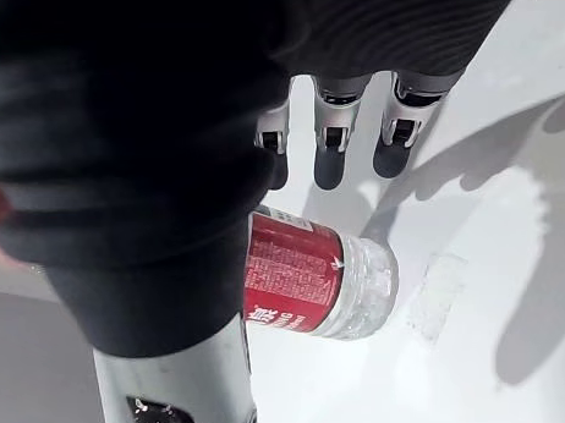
Q1. distance from camera to the point at <225, 390> in millimetres?
A1. roughly 59mm

Q2. For this image, determine the depth of the point at <388, 62>. Use millimetres.
A2. roughly 77mm

Q3. How far into the scene is the point at <6, 243>, counting from the camera in millimetres?
A3. roughly 46mm

